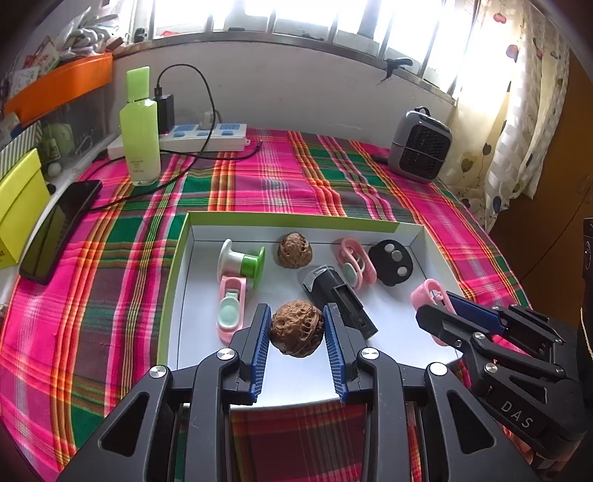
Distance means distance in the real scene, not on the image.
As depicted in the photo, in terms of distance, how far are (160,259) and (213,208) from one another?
0.273 feet

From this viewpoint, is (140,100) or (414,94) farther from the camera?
(414,94)

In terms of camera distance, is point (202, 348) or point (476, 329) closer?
point (476, 329)

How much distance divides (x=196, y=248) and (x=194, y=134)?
234 mm

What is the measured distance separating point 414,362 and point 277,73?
57.0cm

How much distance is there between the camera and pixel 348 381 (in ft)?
0.228

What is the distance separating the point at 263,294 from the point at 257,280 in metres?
0.015

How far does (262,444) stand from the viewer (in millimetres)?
105

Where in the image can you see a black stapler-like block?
[339,300]

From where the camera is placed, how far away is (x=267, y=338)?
103 millimetres

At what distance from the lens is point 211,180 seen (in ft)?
0.863

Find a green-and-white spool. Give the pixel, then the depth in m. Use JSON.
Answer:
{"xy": [242, 263], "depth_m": 0.164}

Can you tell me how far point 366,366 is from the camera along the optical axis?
0.073 m

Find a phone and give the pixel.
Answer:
[59, 230]

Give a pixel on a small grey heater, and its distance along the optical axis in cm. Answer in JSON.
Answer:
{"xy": [420, 146], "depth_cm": 34.1}

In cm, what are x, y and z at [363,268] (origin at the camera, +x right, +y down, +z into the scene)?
(6.0, 1.5, 19.8)

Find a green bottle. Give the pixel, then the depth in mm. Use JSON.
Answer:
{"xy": [140, 128], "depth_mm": 191}

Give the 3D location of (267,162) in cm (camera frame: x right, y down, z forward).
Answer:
(-4.5, -13.7, 32.8)

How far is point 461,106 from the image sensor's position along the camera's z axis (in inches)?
17.99

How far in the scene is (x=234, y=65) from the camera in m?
0.366

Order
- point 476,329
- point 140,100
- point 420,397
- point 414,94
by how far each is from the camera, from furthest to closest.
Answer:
1. point 414,94
2. point 140,100
3. point 476,329
4. point 420,397

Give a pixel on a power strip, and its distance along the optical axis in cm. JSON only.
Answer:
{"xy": [192, 144], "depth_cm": 30.4}

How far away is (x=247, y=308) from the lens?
16.7 cm
